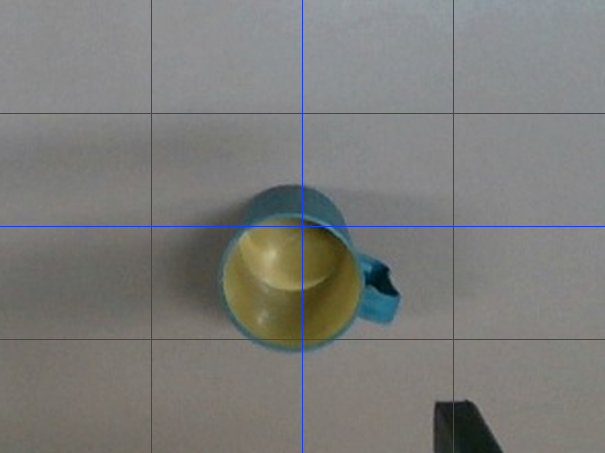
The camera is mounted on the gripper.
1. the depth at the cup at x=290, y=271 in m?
0.555 m
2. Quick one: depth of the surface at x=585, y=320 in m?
0.572 m
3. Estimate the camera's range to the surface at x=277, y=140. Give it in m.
0.539 m
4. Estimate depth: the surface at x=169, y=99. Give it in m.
0.531 m
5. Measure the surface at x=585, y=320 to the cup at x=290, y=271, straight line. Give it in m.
0.208 m
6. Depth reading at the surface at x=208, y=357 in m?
0.577 m
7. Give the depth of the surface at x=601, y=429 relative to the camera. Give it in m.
0.592 m
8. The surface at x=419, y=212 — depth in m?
0.552 m
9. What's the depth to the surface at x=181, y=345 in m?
0.575 m
